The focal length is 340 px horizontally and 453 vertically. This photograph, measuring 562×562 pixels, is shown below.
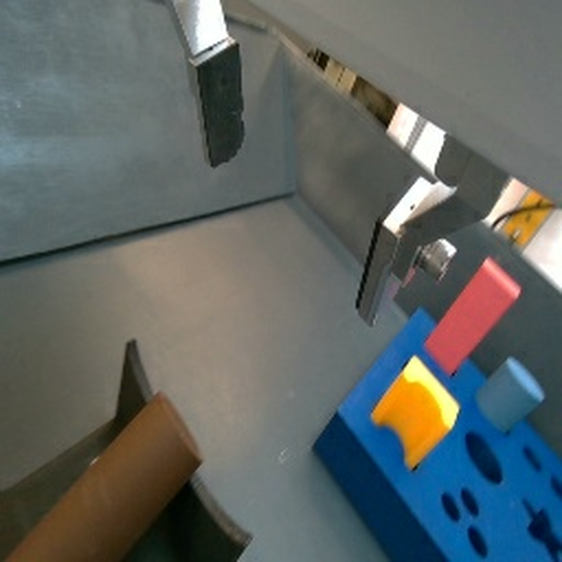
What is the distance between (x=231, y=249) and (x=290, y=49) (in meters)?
0.327

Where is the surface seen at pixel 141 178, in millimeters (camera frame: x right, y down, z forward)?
(-155, -89, 397)

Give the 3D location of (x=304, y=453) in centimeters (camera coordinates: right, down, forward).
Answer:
(2.8, 12.2, 32.2)

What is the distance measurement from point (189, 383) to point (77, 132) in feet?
0.736

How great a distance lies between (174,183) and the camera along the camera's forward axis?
430mm

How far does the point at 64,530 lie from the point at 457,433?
0.345 metres

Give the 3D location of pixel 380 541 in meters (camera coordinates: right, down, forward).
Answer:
(0.093, 0.171, 0.297)

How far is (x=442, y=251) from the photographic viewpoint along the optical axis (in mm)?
110

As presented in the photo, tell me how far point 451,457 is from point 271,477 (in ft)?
0.572

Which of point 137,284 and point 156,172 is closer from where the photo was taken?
point 137,284

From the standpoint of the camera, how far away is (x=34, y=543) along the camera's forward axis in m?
0.167

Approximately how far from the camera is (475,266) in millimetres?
484

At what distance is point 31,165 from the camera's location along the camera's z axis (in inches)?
12.46

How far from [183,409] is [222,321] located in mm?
95

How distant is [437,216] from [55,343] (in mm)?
298

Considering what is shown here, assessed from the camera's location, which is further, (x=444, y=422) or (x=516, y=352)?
(x=516, y=352)

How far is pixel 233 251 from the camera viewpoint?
0.453 metres

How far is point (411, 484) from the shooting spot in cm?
28.7

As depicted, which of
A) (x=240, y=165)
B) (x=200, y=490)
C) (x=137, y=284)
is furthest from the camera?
(x=240, y=165)

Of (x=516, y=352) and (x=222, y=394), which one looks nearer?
(x=222, y=394)

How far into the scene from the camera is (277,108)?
1.930 ft

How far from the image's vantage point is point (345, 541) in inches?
11.41

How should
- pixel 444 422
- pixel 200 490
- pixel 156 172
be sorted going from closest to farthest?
pixel 200 490, pixel 444 422, pixel 156 172
